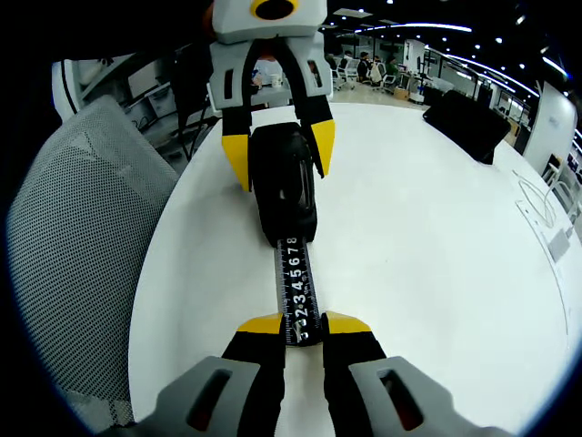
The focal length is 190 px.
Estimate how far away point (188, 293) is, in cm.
13.8
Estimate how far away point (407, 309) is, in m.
0.12
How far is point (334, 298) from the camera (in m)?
0.13
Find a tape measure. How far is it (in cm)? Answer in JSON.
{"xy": [294, 269], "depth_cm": 13.9}
